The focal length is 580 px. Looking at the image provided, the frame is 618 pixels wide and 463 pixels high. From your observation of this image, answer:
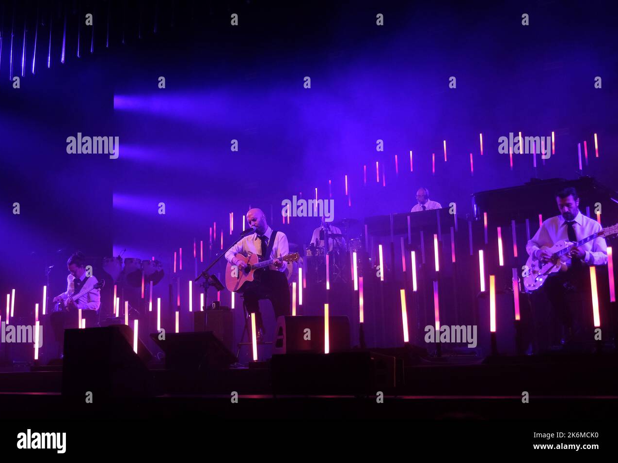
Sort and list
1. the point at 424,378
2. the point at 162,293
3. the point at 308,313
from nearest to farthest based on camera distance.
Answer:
the point at 424,378 < the point at 308,313 < the point at 162,293

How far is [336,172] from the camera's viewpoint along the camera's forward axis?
38.9 feet

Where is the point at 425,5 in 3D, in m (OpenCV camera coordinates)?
(2.06, -4.00, 10.32)

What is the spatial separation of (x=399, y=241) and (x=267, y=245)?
2024 mm

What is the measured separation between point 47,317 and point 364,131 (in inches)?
263

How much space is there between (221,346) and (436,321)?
1.68m

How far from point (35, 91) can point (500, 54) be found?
8.30 m

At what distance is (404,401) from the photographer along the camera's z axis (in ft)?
10.9

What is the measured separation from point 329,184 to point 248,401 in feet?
27.8

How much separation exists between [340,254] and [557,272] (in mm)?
3166

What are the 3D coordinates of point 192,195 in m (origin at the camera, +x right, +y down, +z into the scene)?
(-2.31, -0.71, 11.56)

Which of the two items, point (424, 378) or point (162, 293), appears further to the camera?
point (162, 293)

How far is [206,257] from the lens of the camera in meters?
10.6

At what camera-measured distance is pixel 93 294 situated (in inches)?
326

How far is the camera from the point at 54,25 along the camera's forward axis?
24.7ft

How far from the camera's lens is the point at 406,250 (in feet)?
24.4

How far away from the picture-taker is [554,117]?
10353mm

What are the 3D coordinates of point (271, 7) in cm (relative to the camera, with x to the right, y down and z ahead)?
(-63, -374, 973)

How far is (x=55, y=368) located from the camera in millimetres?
5093

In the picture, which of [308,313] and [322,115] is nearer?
[308,313]

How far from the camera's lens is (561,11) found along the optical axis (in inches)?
384

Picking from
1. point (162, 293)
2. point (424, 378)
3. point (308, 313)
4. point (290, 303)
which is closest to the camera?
point (424, 378)

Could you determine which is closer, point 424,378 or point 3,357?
point 424,378
